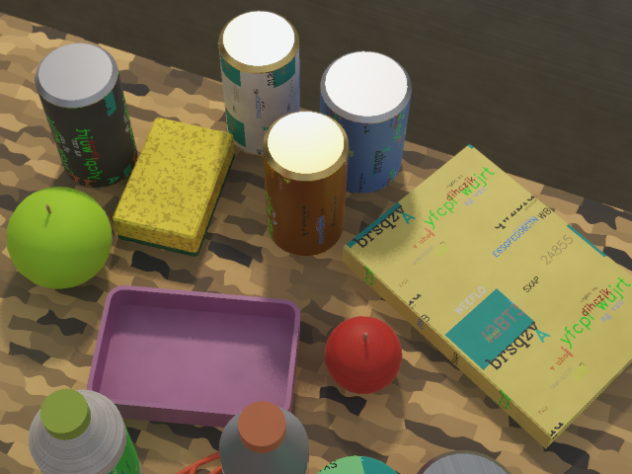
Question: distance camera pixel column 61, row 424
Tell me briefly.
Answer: About 65.5 cm.

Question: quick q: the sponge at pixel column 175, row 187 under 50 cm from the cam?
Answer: No

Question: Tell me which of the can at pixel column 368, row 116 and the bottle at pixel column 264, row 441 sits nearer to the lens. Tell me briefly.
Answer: The closer one is the bottle.

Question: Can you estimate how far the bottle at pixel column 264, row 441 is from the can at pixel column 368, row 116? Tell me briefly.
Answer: Estimated: 29.2 cm.

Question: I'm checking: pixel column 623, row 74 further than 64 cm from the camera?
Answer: Yes

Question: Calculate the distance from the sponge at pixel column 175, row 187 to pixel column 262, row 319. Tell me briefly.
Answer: The distance is about 13.6 cm.

